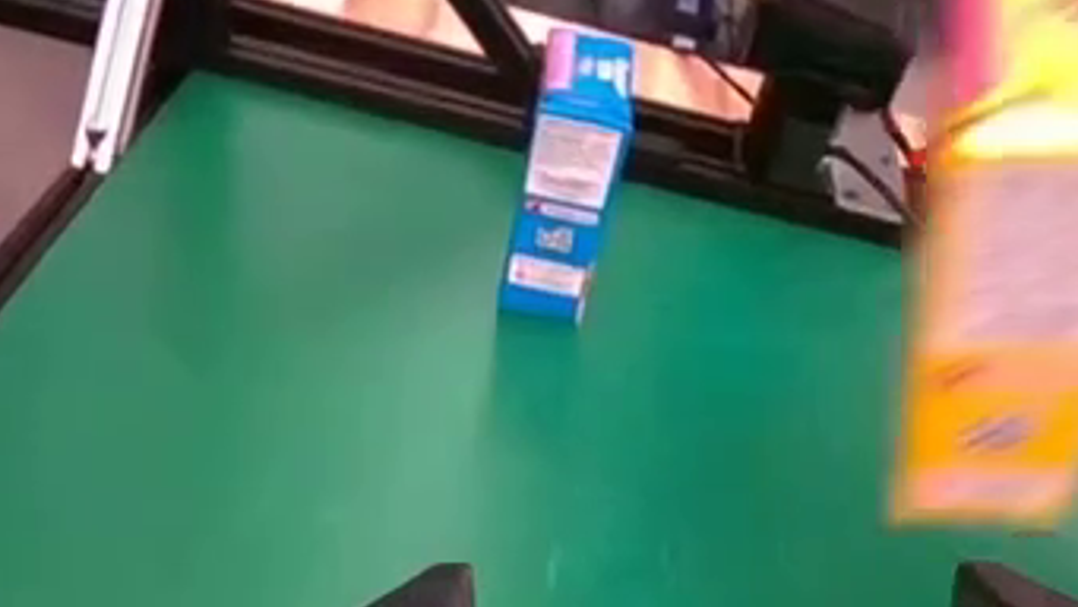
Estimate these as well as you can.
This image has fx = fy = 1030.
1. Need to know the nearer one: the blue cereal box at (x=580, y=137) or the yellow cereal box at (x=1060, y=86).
yellow cereal box
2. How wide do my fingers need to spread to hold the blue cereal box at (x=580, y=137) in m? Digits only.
0.038
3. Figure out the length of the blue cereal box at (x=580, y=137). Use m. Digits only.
0.133
